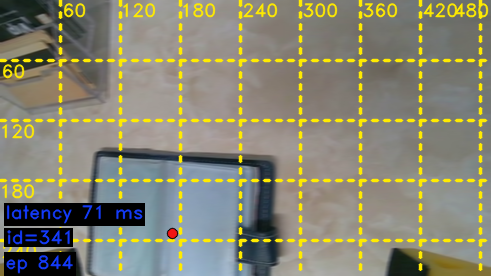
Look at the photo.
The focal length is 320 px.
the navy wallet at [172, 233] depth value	8.8 inches
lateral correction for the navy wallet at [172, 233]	1.7 inches left
